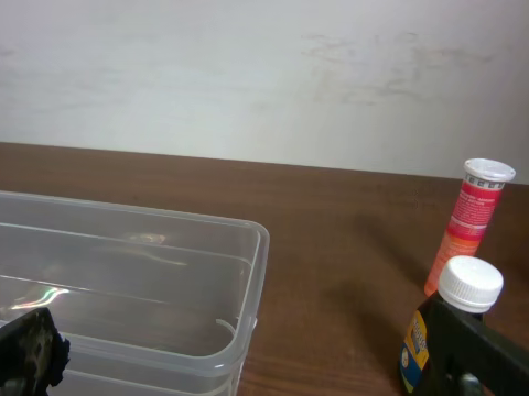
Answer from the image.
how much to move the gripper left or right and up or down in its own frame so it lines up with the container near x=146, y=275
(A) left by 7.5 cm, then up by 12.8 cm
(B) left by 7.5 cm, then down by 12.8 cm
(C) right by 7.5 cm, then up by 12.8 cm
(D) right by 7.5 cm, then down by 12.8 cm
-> B
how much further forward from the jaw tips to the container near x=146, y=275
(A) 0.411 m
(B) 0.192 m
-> B
